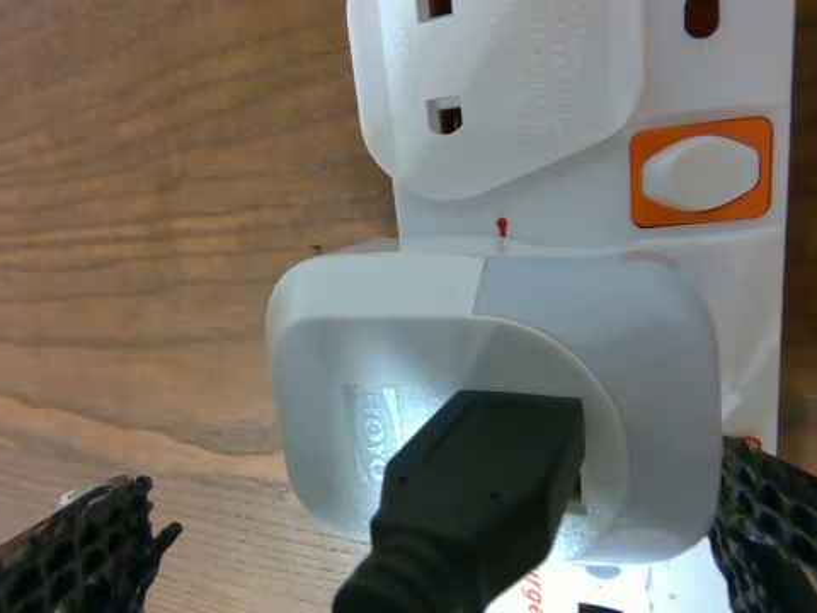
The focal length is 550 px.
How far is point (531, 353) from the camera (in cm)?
6.8
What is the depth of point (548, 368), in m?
0.067
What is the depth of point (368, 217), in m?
0.139
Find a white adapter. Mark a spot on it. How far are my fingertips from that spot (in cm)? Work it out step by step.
Where the fingertips would meet: pixel (401, 507), depth ≈ 9.5 cm
White adapter: pixel (576, 120), depth ≈ 8.7 cm
Ahead = object depth - fingertip depth = 8.7 - 9.5 = -0.8 cm
Right of the fingertips ≈ 2.8 cm
Down from the fingertips ≈ -6.4 cm
Straight-line distance = sqrt(ahead^2 + right^2 + down^2) = sqrt((-0.8)^2 + 2.8^2 + (-6.4)^2) = 7.0 cm
